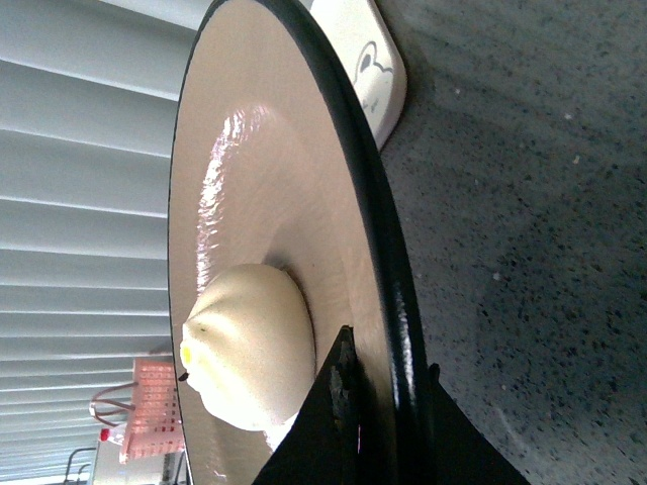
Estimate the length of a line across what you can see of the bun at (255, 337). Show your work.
Real size ≈ 5.6 cm
Edge pixels: (216, 416), (287, 274)
Size in the image = √((287 − 216)² + (416 − 274)²) = 159 px
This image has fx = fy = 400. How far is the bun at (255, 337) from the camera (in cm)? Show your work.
Depth = focal length × real size ÷ size in the image = 400 × 5.6 ÷ 159 = 14.1 cm
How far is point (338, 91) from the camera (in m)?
0.072
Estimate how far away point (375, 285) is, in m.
0.065
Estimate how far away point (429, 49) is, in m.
0.249
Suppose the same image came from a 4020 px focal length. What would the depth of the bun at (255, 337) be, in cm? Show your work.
Depth = focal length × real size ÷ size in the image = 4020 × 5.6 ÷ 159 = 141.6 cm
